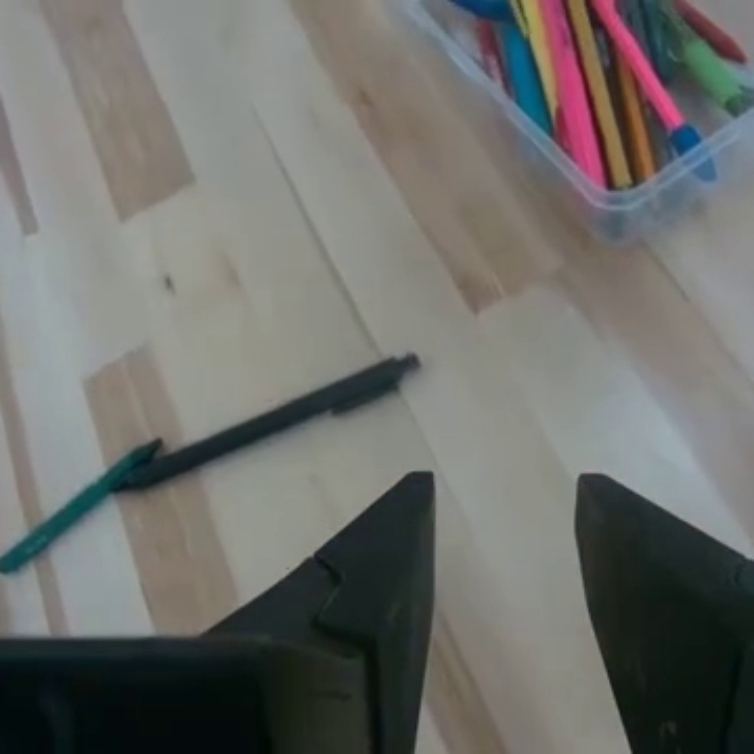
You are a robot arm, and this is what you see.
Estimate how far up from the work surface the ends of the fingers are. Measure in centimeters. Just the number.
15.7

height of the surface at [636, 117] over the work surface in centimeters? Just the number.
2.1

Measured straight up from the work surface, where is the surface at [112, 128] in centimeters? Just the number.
0.0

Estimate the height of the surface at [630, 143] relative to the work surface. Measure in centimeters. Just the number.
1.8

